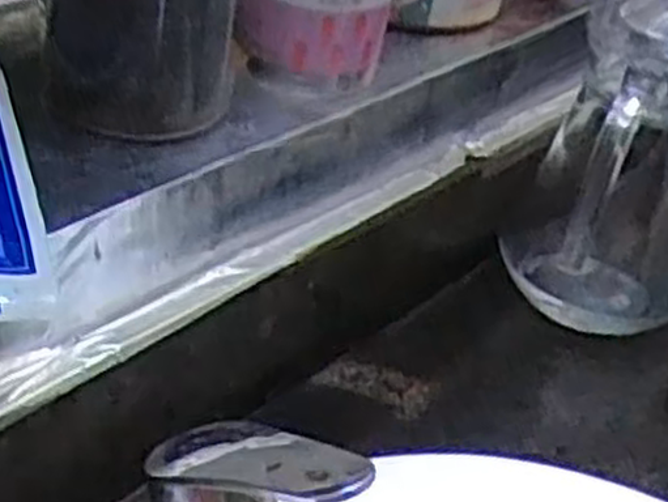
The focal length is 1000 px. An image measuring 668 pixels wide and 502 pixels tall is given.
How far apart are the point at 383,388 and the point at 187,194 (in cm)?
19.6

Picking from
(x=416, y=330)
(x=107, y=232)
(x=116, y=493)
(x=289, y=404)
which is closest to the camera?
(x=107, y=232)

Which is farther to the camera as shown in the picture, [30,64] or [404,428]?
[404,428]

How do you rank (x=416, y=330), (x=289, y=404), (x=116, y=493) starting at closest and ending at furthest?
1. (x=116, y=493)
2. (x=289, y=404)
3. (x=416, y=330)

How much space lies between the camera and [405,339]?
63.7cm

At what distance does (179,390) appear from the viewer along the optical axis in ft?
1.660

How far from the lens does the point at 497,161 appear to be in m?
0.668

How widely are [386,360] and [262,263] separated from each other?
0.132m

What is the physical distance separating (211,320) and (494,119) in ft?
0.898

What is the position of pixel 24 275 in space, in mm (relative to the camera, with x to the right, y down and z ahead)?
(-121, 10, 387)

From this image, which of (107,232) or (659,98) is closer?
(107,232)

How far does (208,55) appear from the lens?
0.503 meters

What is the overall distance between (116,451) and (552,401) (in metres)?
0.270

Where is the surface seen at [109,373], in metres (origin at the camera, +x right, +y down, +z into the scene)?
(-0.103, 0.056, 0.455)

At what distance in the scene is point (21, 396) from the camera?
1.389ft

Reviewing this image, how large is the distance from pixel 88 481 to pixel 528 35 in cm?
40.7

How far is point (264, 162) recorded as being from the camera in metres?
0.505

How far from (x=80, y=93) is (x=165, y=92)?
0.042 meters

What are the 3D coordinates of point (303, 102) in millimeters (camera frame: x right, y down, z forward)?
(-16, -80, 542)

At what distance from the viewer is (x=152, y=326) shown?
478 mm

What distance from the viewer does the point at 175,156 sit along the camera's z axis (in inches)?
18.66

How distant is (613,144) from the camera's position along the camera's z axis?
1.924ft
